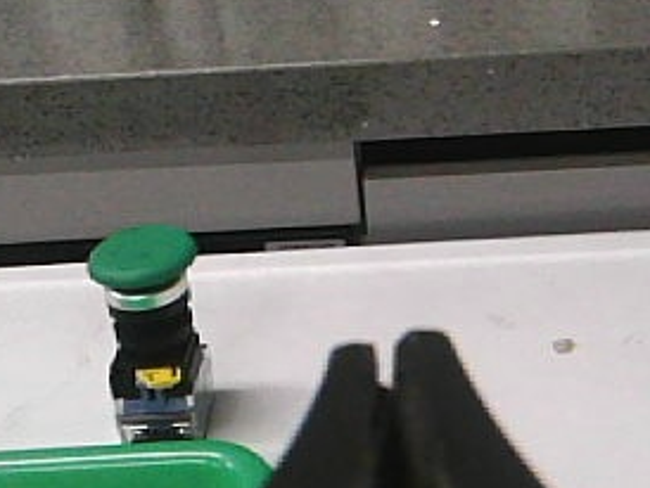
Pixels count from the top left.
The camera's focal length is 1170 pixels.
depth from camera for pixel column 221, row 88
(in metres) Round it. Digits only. 0.52
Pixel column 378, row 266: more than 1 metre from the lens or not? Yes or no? no
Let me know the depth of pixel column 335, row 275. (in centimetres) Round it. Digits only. 54
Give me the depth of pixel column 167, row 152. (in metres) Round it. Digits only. 0.56
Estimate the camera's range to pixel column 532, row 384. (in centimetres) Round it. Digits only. 46
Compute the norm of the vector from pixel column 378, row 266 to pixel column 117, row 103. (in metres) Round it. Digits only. 0.14
